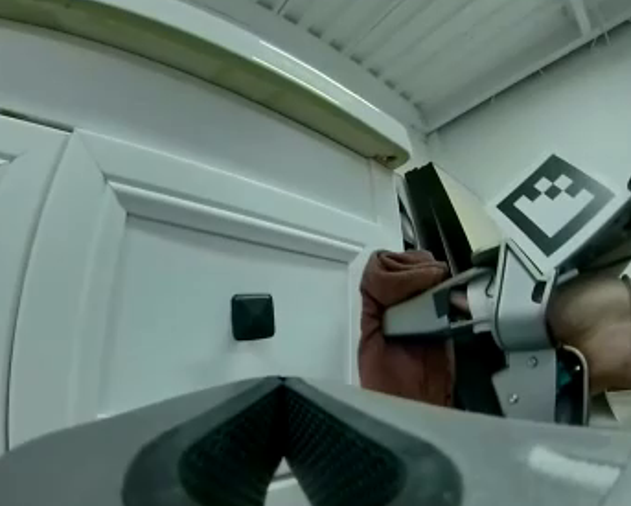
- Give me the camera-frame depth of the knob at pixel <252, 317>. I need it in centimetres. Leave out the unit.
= 17.6
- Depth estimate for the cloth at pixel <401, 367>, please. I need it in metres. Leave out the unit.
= 0.214
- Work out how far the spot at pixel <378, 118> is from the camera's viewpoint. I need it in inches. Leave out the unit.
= 12.4
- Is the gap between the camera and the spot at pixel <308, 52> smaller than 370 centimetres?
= yes
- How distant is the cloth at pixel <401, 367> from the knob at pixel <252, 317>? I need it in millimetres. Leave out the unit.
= 126
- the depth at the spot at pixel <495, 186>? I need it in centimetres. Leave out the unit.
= 234.9
